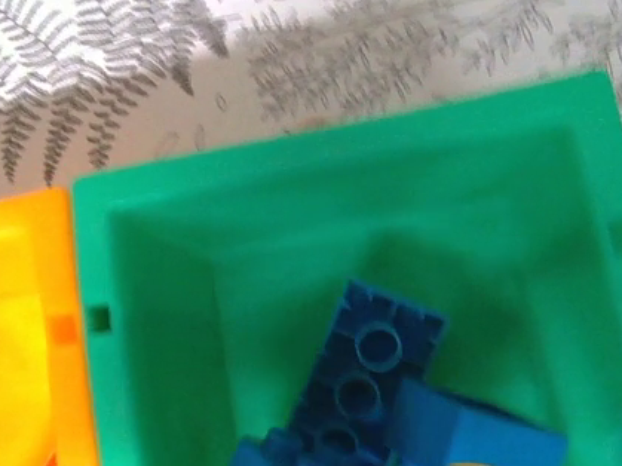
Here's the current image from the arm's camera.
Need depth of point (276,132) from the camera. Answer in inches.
Approx. 8.4 inches
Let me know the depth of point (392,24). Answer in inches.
Approx. 8.5 inches
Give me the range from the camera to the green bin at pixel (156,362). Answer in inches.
Approx. 5.5 inches
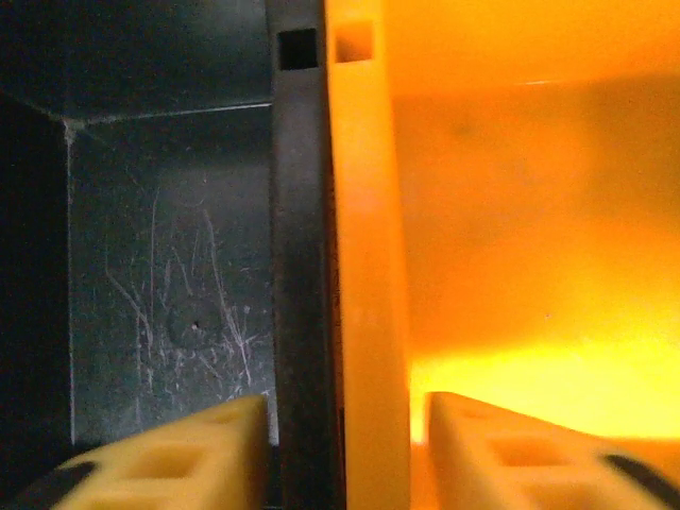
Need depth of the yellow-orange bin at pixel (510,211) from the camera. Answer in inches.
Approx. 5.4 inches
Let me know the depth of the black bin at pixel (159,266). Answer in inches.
Approx. 5.9 inches
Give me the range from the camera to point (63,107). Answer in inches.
Approx. 5.7 inches
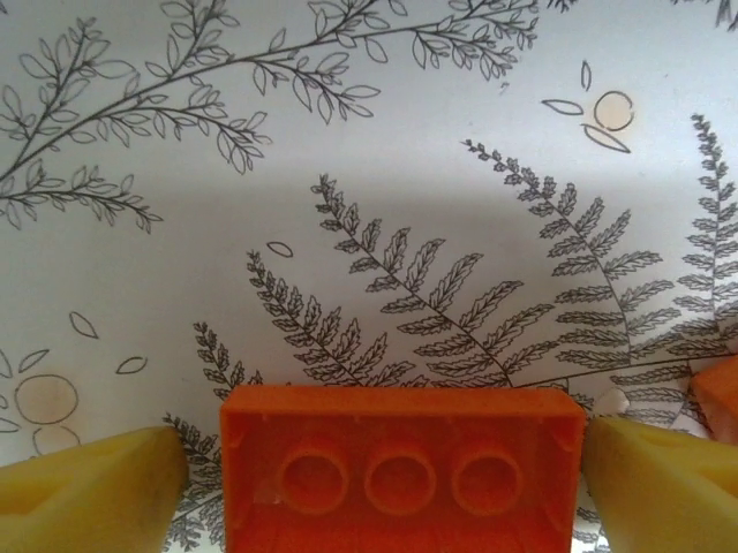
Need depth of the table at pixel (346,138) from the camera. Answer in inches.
Approx. 3.3 inches
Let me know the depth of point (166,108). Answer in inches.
Approx. 3.2 inches
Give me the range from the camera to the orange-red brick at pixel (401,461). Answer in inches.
Approx. 3.3 inches
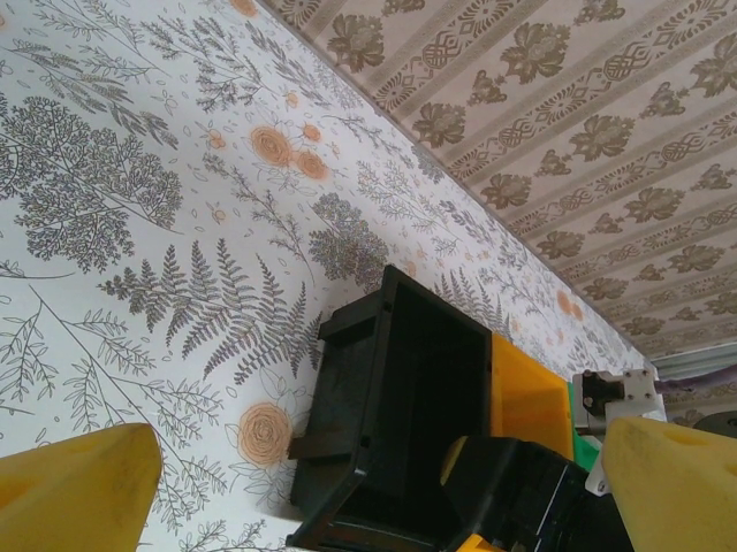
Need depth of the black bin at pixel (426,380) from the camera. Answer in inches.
Approx. 15.6 inches
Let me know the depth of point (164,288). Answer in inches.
Approx. 11.3 inches
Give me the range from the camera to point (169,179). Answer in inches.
Approx. 12.4 inches
